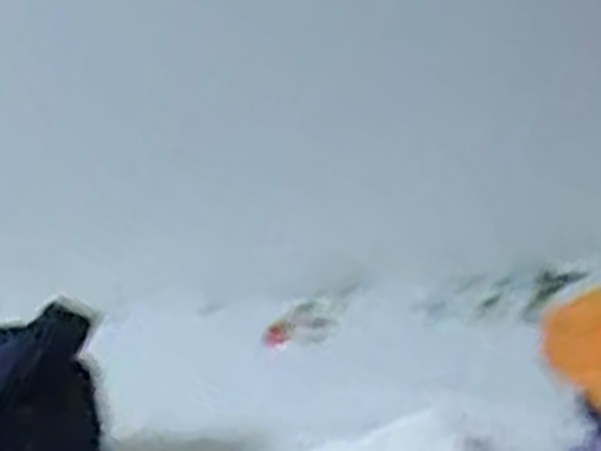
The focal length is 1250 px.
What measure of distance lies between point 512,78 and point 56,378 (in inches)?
12.99

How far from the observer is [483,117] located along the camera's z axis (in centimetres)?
84.0

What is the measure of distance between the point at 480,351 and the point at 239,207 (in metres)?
0.223

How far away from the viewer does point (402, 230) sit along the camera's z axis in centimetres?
101.7

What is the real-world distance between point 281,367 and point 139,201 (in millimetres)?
204

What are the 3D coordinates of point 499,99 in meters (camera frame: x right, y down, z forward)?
(0.127, -0.080, 0.812)

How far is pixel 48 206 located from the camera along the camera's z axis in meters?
1.008

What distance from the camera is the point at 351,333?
1.029 meters

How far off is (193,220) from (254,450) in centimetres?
19.8

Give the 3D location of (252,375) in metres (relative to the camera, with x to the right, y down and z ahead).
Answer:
(-0.042, 0.131, 1.087)

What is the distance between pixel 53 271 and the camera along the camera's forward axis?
106.2 centimetres

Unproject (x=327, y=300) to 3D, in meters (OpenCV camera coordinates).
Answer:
(0.024, 0.066, 1.089)

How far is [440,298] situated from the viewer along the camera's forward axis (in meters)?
1.091

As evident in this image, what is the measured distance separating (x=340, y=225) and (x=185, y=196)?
0.126 meters

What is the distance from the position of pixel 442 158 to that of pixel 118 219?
0.872 feet

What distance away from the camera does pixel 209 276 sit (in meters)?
1.058

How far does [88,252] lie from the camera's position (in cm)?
103.5

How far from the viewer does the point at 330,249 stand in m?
1.030
